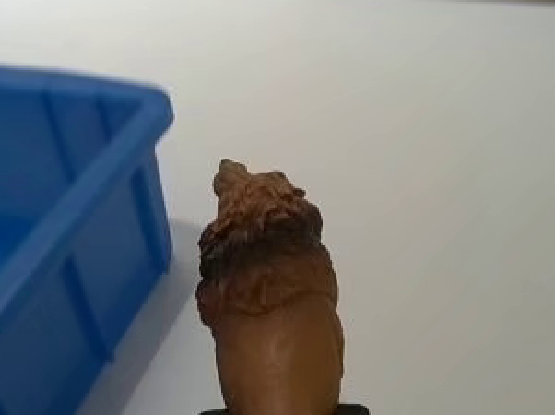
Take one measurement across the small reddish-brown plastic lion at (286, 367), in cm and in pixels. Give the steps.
True span: about 2.8 cm
Opposite edges: (218, 376), (343, 361)
Apparent span = sqrt((343 - 218)^2 + (376 - 361)^2) = 126 px
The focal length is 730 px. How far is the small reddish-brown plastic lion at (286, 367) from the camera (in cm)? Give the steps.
Distance from the camera = focal length * true span / apparent span = 730 * 2.8 / 126 = 16.2 cm
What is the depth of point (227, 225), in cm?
17.0
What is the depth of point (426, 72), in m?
0.394
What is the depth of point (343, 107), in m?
0.375
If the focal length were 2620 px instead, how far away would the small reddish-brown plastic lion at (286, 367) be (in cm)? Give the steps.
Distance from the camera = focal length * true span / apparent span = 2620 * 2.8 / 126 = 58.2 cm
